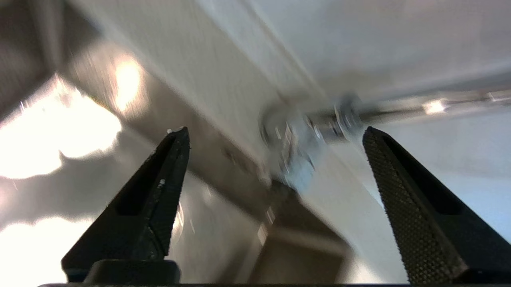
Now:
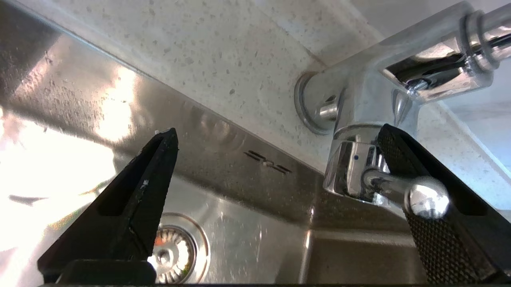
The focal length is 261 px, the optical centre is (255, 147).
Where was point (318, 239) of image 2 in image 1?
[269, 236]
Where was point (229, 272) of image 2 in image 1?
[191, 244]
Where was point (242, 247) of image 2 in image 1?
[205, 227]
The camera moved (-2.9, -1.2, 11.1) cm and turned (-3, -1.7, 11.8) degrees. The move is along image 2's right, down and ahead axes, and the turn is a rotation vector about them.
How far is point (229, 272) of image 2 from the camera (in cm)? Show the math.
Same point in image 1: (191, 244)
Lens distortion: small
Without the rotation = (191, 244) rotated by (3, 1.7, -11.8) degrees = (219, 238)
Parallax in y = 238 − 272 = -34 px
Pixels from centre = 238 − 147 = 91 px
Depth = (focal length × move down − pixels from centre × move ahead) ÷ parallax = (261 × (-1.2) − 91 × 11.1) ÷ (-34) = (-313.2 − 1010.1) ÷ (-34) = -1323.3 ÷ (-34) = 38.9 cm
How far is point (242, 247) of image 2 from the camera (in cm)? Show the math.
Same point in image 1: (205, 227)
Lens distortion: small
Without the rotation = (205, 227) rotated by (3, 1.7, -11.8) degrees = (229, 220)
Parallax in y = 220 − 247 = -27 px
Pixels from centre = 220 − 147 = 73 px
Depth = (focal length × move down − pixels from centre × move ahead) ÷ parallax = (261 × (-1.2) − 73 × 11.1) ÷ (-27) = (-313.2 − 810.3) ÷ (-27) = -1123.5 ÷ (-27) = 41.6 cm
